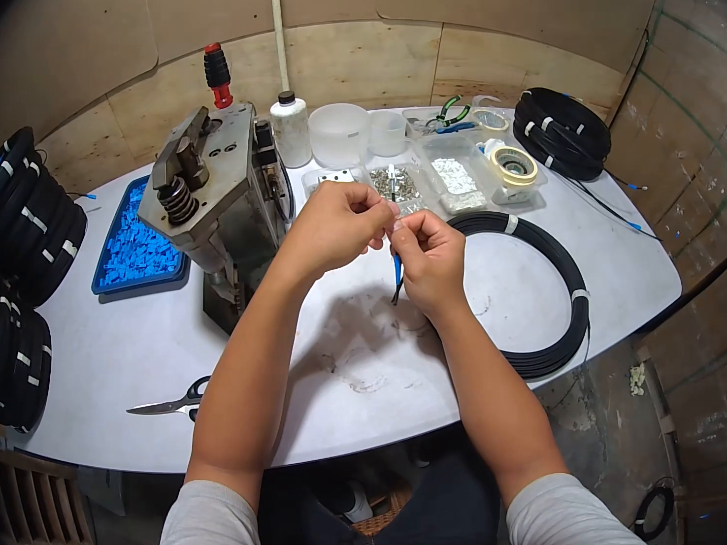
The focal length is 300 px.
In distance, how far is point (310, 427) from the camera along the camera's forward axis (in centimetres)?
34.2

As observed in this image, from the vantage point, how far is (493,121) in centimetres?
66.3

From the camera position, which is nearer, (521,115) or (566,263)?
(566,263)

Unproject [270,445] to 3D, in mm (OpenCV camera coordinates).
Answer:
(-108, 192, 289)

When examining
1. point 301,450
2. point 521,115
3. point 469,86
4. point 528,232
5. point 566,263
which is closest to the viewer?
point 301,450

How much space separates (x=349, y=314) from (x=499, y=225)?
309 millimetres

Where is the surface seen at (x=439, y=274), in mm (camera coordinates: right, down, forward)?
(75, 2, 295)

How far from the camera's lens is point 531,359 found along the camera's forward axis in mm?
356

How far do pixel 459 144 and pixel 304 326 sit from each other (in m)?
0.48

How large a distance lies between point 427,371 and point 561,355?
0.683ft

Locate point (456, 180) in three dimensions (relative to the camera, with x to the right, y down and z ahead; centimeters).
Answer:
(18.4, -18.5, 56.7)

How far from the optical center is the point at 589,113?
23.92 inches

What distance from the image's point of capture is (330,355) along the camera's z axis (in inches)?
15.79

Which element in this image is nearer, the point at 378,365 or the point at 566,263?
the point at 378,365

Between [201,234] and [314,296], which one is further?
[314,296]

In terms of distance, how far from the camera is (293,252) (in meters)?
0.25

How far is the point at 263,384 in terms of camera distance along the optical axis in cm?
26.2

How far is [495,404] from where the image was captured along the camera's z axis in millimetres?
289

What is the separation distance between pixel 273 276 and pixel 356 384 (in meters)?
0.20

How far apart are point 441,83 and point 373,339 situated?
854mm

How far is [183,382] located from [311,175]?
420 millimetres

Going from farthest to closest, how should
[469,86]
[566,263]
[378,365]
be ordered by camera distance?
[469,86]
[566,263]
[378,365]

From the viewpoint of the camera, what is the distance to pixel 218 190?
0.26m
